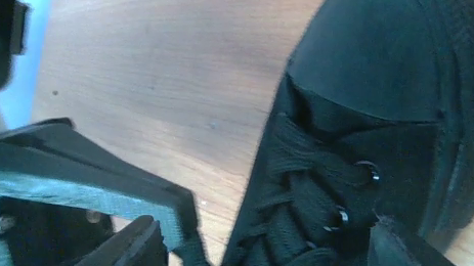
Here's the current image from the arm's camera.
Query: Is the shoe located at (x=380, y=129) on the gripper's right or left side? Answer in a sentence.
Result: The shoe located at (x=380, y=129) is positioned to the gripper's right.
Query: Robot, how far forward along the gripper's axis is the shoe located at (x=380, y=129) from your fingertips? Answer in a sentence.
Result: The shoe located at (x=380, y=129) lies ahead of the gripper tips, along the gripper axis, by 1.3 inches.
